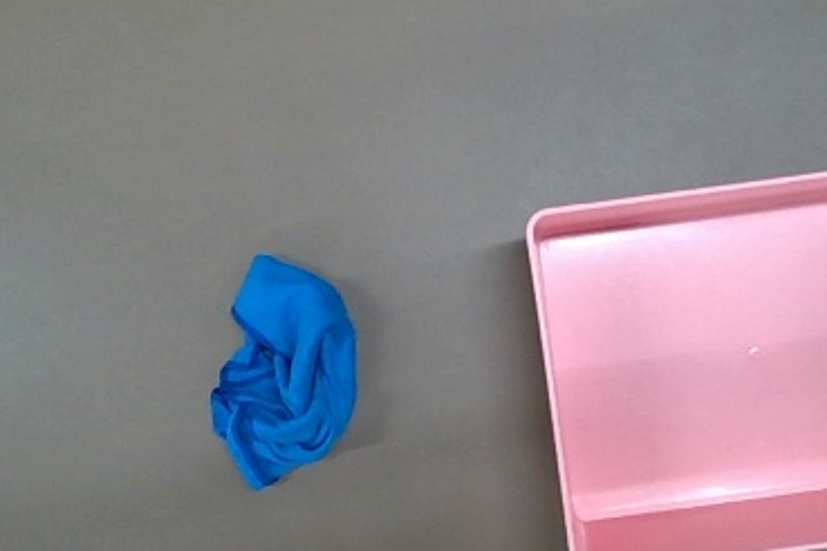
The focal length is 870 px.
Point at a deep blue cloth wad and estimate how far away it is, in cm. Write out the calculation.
Position in the image: (285, 397)
Opposite edges: (260, 488), (313, 277)
Size in pixels = sqrt((313 - 260)^2 + (488 - 277)^2) = 218 px
Real size ≈ 16.3 cm
Distance from the camera = focal length * real size / size in pixels = 870 * 16.3 / 218 = 65.1 cm
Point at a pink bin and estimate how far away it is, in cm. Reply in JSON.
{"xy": [796, 361], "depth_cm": 64.1}
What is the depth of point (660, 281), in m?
0.637
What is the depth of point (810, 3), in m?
0.616
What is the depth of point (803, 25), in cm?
61.8
